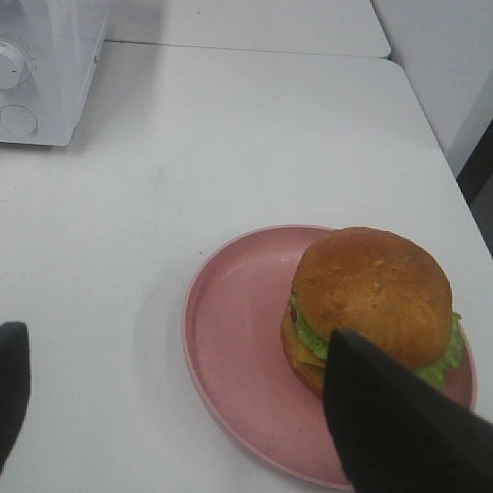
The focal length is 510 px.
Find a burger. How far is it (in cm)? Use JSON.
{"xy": [372, 303], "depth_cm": 31.1}
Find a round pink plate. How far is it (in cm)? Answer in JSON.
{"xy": [234, 349], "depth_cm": 38.6}
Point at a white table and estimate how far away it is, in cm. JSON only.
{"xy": [193, 153], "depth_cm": 54.4}
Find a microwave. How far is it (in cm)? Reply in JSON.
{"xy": [24, 50], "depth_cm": 43.7}
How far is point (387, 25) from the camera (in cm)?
73.7
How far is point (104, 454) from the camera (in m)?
0.337
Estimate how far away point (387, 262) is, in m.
0.322
